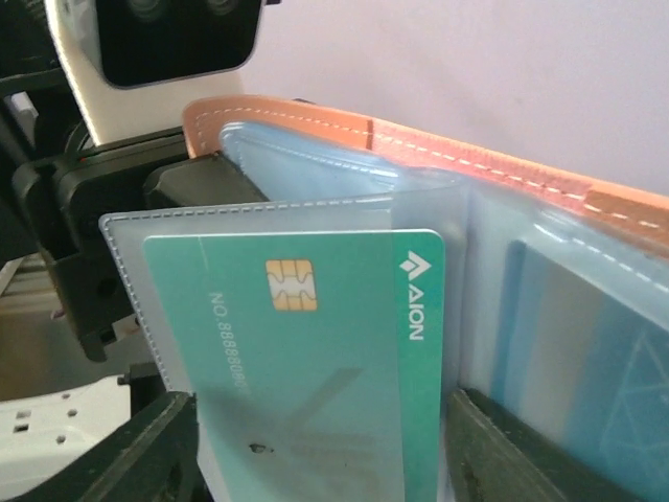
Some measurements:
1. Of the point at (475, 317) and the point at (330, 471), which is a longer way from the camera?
The point at (330, 471)
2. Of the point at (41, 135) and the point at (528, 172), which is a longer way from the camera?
The point at (41, 135)
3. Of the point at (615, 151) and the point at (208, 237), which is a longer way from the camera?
The point at (615, 151)
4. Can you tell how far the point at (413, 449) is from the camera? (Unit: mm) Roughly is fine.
Approx. 96mm
